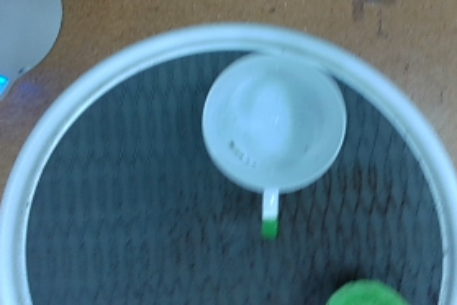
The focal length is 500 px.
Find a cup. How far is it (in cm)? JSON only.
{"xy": [274, 120], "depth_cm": 32.1}
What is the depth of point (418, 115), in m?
0.323
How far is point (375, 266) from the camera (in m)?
0.329
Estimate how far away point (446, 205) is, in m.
0.325
